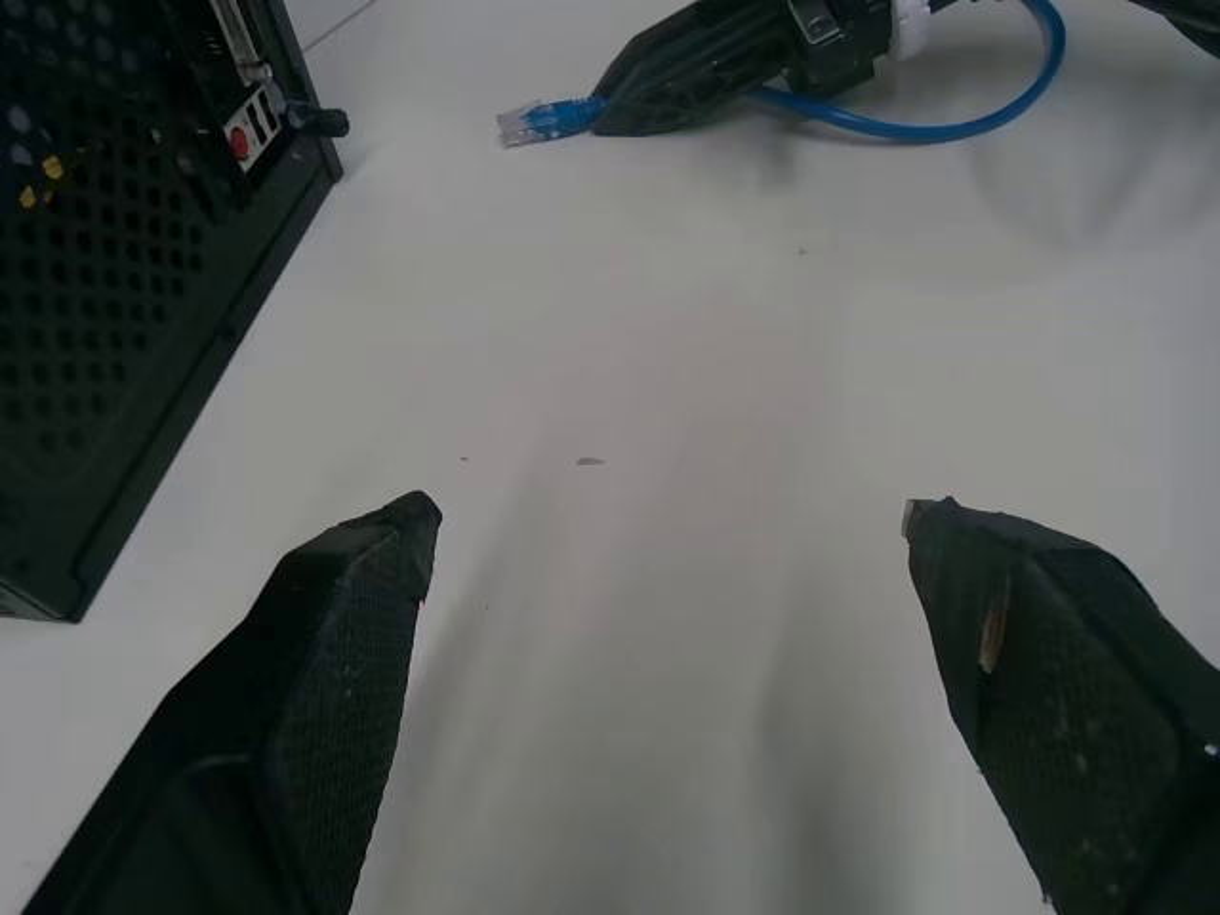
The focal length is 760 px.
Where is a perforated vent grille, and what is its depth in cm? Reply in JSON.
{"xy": [336, 732], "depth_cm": 6.8}
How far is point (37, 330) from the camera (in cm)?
16.1
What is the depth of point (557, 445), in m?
0.196
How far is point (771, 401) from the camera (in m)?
0.200
